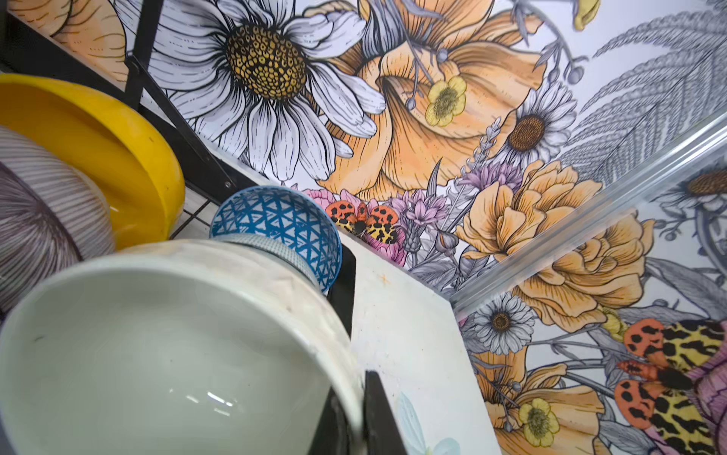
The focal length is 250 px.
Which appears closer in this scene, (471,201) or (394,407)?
(394,407)

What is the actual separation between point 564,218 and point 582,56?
260mm

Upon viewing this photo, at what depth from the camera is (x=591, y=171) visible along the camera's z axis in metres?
0.436

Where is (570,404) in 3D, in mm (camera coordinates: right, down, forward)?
(328, 232, 387)

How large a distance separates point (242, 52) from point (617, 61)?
0.505 m

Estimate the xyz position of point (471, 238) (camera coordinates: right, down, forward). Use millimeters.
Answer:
(236, -5, 518)

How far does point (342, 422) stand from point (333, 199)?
0.412m

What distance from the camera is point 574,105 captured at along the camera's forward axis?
1.235 ft

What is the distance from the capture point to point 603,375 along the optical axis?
1.222 ft

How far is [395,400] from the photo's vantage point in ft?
0.983

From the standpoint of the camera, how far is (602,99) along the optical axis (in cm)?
37.2

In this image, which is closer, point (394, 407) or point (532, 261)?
point (394, 407)

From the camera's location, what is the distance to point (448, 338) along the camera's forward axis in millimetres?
463

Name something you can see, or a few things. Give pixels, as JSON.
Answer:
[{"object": "blue-patterned bowl", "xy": [275, 220]}, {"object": "cream bowl", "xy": [157, 355]}, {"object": "pale teal bowl", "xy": [271, 245]}]

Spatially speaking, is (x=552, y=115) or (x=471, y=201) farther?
(x=471, y=201)

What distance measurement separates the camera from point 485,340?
538 millimetres

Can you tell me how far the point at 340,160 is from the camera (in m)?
0.419

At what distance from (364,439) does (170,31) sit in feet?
1.493
